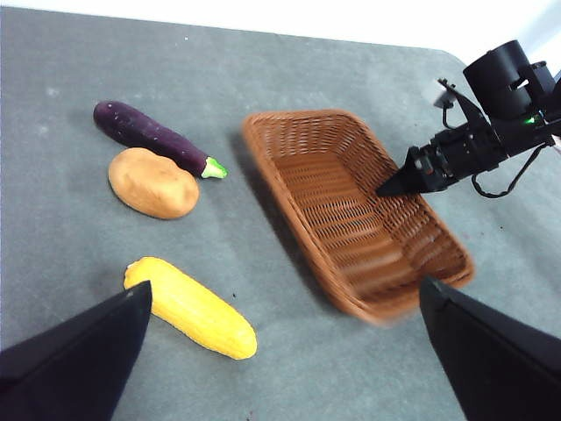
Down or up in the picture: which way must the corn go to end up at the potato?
up
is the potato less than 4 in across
yes
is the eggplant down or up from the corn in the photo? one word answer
up
